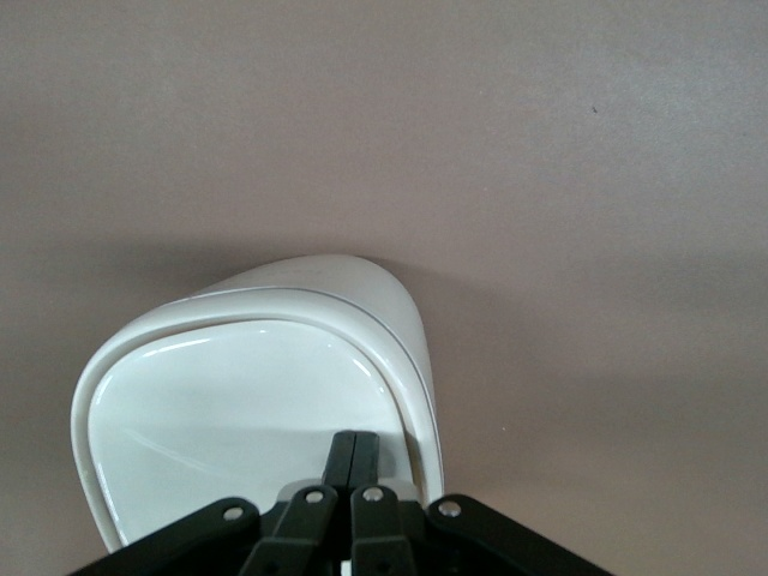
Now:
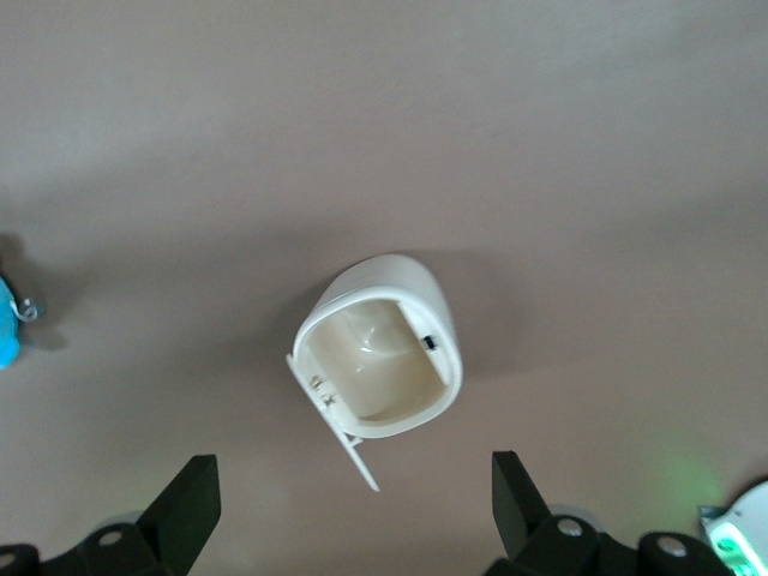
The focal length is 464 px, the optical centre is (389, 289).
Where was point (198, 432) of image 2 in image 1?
out of view
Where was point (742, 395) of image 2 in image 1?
out of view
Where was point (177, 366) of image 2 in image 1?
out of view
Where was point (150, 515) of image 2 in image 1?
on the gripper
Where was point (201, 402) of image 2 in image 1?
out of view
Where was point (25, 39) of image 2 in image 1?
out of view
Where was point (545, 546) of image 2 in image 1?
on the gripper
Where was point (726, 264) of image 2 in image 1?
out of view
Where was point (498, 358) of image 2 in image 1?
[485, 490]
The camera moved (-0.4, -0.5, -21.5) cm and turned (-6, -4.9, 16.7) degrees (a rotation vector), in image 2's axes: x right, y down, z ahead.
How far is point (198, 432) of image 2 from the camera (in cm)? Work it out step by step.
In image 1: out of view, so can't triangulate
Depth ≈ 58.5 cm
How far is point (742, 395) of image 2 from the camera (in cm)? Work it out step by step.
In image 1: out of view, so can't triangulate
Depth ≈ 51.1 cm
